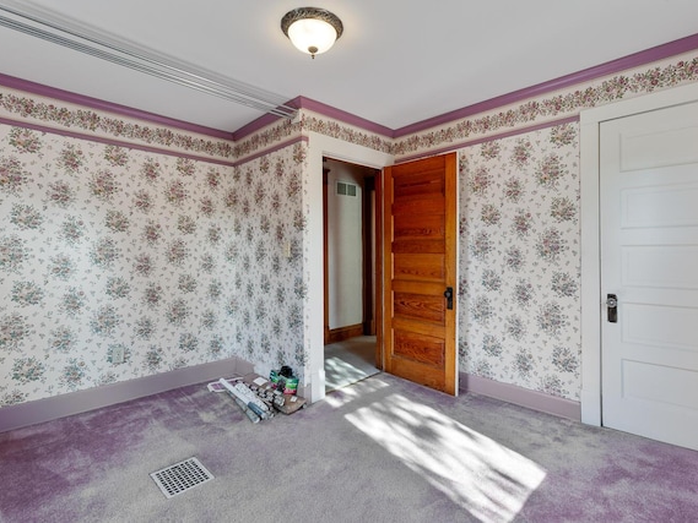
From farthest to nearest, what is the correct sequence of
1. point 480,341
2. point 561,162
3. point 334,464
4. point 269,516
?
1. point 480,341
2. point 561,162
3. point 334,464
4. point 269,516

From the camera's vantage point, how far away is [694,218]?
2.09 meters

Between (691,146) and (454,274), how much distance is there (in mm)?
1739

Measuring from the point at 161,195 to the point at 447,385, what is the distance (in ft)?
10.4

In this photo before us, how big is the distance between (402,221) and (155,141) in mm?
2441

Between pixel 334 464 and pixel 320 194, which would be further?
pixel 320 194

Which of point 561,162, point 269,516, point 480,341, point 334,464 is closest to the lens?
point 269,516

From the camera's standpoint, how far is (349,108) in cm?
319

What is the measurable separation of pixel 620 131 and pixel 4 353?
4.66m

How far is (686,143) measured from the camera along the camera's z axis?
6.94 feet

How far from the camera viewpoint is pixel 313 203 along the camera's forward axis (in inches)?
121

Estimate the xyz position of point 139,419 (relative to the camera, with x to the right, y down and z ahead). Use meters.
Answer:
(-1.63, 1.24, 2.82)

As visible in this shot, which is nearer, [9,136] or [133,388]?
[9,136]

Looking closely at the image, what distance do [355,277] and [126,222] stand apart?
10.1 ft

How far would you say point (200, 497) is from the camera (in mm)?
1893

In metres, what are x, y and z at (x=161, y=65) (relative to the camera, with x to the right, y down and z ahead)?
(-1.26, -1.33, 2.43)

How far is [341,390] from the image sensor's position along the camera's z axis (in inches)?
130

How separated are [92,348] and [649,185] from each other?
4.38 metres

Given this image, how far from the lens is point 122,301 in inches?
124

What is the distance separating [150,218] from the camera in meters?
3.32

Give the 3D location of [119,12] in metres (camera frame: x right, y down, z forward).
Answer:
(-1.24, -1.35, 1.96)

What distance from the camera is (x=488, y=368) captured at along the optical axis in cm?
304

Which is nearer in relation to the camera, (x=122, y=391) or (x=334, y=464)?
(x=334, y=464)
